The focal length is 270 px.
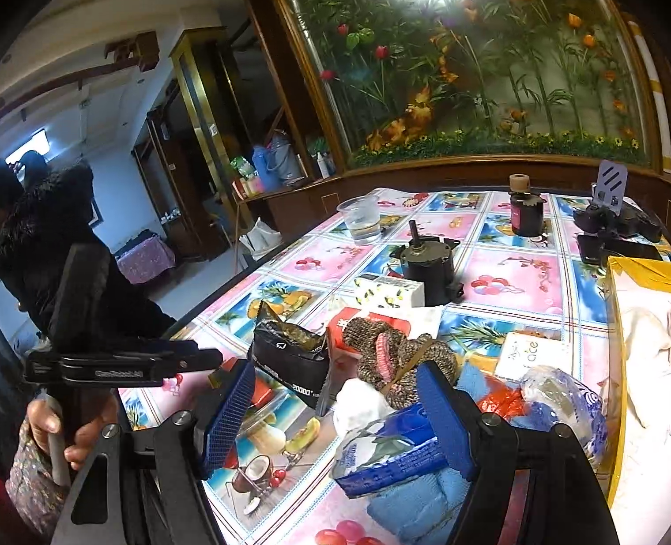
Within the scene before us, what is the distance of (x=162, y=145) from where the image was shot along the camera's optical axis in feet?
9.772

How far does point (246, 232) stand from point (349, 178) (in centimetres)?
113.0

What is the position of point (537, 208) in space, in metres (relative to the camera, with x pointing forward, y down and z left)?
(0.318, -0.101, -0.302)

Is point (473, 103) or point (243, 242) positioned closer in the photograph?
point (473, 103)

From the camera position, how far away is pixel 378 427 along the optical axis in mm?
137

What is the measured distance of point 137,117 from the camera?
2891 millimetres

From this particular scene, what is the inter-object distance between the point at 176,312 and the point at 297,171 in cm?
181.7

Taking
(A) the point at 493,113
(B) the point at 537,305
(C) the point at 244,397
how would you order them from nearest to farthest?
(C) the point at 244,397
(B) the point at 537,305
(A) the point at 493,113

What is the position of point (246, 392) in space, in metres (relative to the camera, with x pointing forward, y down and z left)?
(0.100, 0.050, 0.037)

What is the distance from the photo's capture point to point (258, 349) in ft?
0.859

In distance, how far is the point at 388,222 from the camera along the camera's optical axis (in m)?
0.558

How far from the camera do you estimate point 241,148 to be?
6.900 ft

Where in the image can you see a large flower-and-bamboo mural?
(484, 74)

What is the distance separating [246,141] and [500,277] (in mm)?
2388

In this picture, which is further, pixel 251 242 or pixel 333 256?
pixel 251 242

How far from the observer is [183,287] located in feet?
9.528

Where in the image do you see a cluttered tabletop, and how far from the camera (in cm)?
[507,268], 29.6 cm

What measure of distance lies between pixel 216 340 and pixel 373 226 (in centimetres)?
32.1

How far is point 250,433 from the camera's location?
0.204 m
